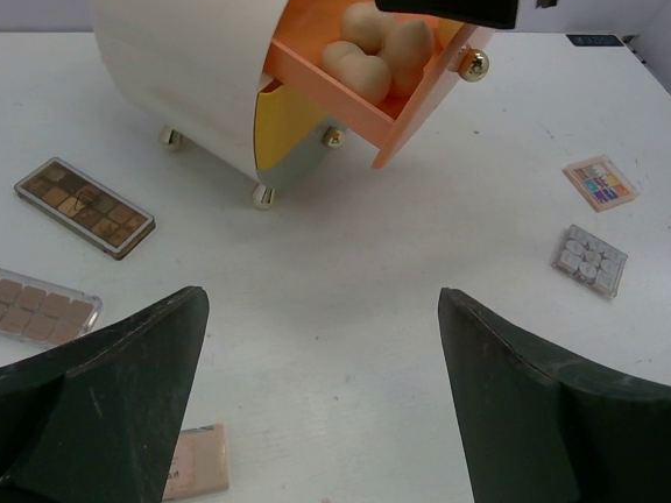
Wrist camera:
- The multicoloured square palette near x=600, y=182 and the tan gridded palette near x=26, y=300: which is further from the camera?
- The multicoloured square palette
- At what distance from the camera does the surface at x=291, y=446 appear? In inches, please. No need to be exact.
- 14 inches
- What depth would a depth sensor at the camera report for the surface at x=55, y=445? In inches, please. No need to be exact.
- 3 inches
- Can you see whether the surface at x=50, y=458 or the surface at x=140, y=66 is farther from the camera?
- The surface at x=140, y=66
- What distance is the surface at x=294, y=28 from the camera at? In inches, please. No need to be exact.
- 13 inches
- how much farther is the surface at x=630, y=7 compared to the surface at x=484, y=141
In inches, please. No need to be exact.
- 7 inches
